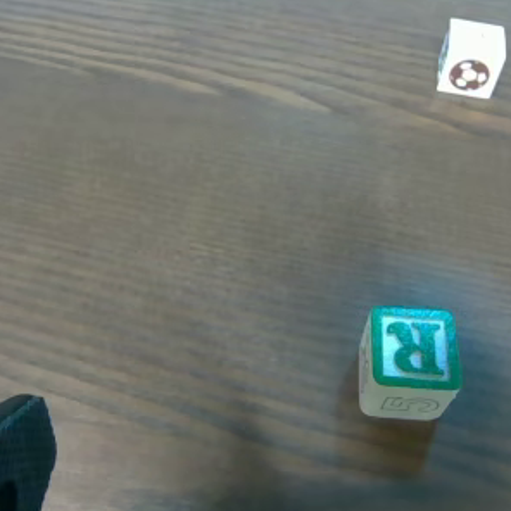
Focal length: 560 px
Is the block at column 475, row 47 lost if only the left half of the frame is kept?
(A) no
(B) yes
B
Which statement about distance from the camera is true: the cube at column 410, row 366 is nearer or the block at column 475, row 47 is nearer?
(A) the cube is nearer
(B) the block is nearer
A
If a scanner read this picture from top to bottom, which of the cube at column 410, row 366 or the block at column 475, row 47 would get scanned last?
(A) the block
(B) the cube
B
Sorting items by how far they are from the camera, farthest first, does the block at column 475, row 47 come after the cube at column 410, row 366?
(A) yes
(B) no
B
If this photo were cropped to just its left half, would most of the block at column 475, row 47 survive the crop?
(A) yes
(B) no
B
